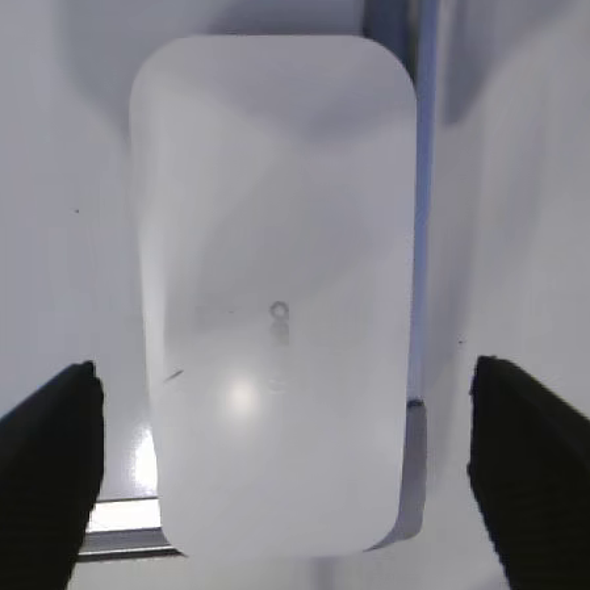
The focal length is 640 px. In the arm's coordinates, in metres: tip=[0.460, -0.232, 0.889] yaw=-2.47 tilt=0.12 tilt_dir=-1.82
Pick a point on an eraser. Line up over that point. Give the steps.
Eraser: at (273, 292)
Spot straight below the gripper: (272, 339)
Gap right in the image: about 0.001 m
Gap up in the image: about 0.011 m
Image right, in the arm's axes = (cos(yaw), sin(yaw)) = (cos(-2.47), sin(-2.47)) = (-0.783, -0.622)
Image up, in the arm's axes = (-sin(yaw), cos(yaw)) = (0.622, -0.783)
Move = gap right * image right + gap up * image up = 0.001 * (-0.783, -0.622) + 0.011 * (0.622, -0.783) = (0.006, -0.009) m
Goal = tip + move = (0.460, -0.232) + (0.006, -0.009) = (0.466, -0.241) m
Length of the move = sqrt(0.006^2 + (-0.009)^2) = 0.011 m
Lined up already (within 0.02 m)? 0.011 < 0.02, so yes
